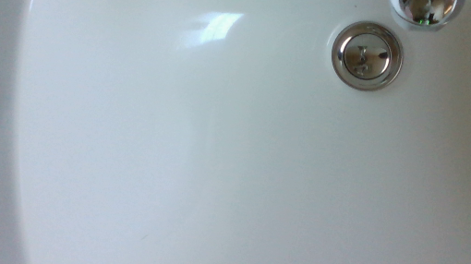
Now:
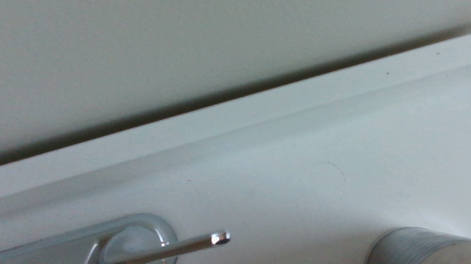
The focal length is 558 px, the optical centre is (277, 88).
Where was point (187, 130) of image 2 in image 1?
out of view
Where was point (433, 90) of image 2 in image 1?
out of view
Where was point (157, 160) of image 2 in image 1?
out of view
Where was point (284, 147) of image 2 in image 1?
out of view
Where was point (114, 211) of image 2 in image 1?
out of view
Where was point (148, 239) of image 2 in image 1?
out of view
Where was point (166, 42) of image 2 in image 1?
out of view
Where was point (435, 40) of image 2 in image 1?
out of view
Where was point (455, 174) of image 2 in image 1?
out of view
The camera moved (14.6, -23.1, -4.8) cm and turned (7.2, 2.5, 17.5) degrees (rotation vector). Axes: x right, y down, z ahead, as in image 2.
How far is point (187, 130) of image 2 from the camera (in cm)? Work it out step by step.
Same point in image 1: out of view, so can't triangulate
Estimated depth ~ 32.0 cm
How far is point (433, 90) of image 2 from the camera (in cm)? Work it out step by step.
Same point in image 1: out of view, so can't triangulate
Estimated depth ~ 37.6 cm
